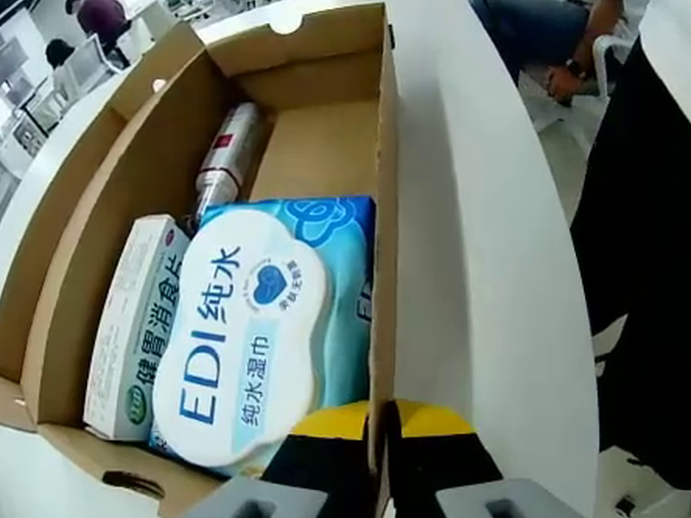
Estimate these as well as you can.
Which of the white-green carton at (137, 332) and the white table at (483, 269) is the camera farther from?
My answer is the white table.

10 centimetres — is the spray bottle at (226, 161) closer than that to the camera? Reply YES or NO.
NO

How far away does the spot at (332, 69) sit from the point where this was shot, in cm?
That's 23.8 centimetres.

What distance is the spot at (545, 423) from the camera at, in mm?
Maybe 128 millimetres.

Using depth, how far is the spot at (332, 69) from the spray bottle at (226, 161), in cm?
Best guess: 11.3 centimetres.

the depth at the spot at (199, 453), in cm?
10.3 centimetres from the camera.

